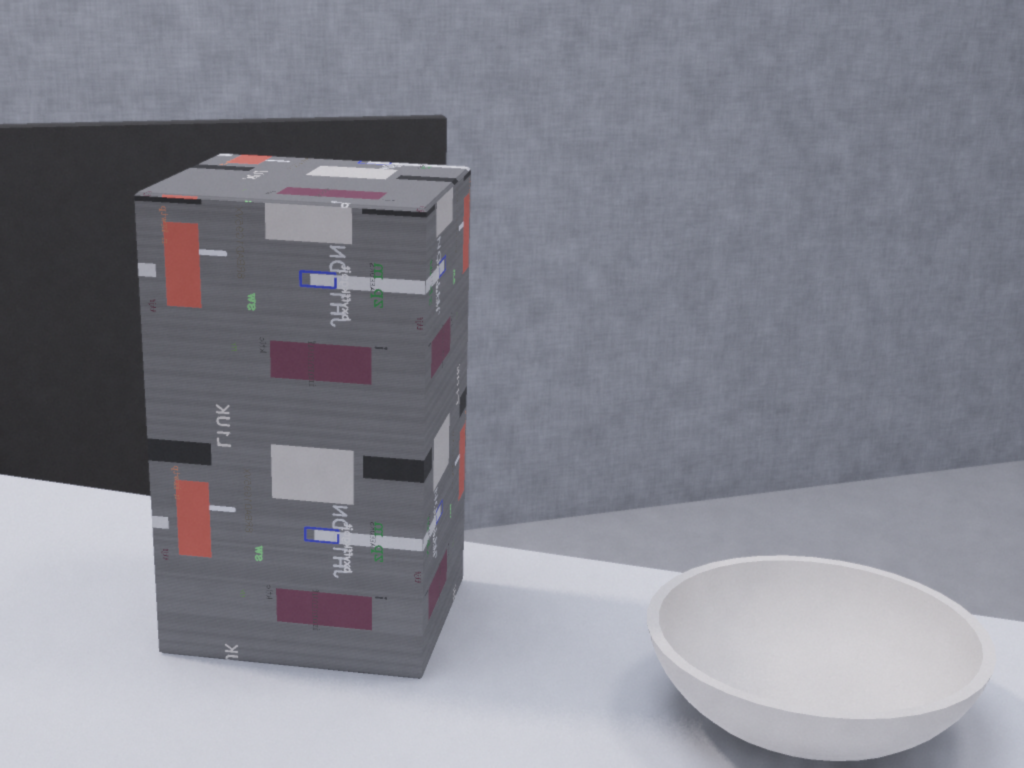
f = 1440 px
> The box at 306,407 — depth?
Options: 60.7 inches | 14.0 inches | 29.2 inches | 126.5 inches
14.0 inches
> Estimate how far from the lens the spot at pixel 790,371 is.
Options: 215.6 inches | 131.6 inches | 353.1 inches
131.6 inches
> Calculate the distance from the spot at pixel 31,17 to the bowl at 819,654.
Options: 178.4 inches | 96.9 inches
96.9 inches
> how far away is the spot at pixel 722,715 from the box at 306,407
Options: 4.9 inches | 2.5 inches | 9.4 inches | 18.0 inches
4.9 inches
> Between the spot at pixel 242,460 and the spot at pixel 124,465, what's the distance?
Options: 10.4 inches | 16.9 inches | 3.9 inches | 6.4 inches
16.9 inches
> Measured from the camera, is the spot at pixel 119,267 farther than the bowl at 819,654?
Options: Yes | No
Yes
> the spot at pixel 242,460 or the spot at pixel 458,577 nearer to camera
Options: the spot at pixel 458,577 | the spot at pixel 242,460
the spot at pixel 242,460
